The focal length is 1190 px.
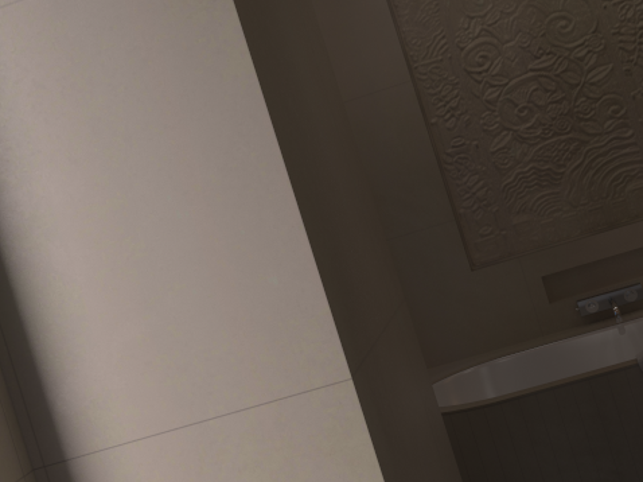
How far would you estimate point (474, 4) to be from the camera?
5.17 meters

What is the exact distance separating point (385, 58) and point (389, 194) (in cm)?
60

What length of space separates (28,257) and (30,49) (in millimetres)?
292

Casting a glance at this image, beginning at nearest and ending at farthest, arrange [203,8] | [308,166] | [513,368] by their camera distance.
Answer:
1. [203,8]
2. [308,166]
3. [513,368]

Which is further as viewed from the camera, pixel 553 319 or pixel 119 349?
pixel 553 319

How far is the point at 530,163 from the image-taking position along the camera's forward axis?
520 centimetres

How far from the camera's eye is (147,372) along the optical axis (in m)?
1.67

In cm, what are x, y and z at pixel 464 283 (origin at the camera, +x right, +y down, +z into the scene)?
(63, 19, 526)

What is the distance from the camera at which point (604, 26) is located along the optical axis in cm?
510

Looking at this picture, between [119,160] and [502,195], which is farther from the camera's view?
[502,195]

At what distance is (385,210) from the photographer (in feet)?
17.3

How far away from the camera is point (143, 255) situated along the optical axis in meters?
1.65

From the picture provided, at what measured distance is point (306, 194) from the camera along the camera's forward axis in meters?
1.70

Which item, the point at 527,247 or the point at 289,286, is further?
the point at 527,247

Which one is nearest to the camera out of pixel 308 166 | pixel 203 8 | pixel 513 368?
pixel 203 8

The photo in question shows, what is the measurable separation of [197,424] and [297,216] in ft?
1.06

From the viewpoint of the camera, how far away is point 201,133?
1.63 meters

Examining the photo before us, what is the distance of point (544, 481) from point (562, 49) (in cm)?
192

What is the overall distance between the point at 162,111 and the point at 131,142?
0.20 ft

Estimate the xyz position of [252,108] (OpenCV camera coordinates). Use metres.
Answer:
(-0.09, -0.18, 1.61)

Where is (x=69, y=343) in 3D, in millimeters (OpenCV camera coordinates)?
(-354, 144, 1683)

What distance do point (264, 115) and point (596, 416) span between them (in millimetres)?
2868

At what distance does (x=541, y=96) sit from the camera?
516cm
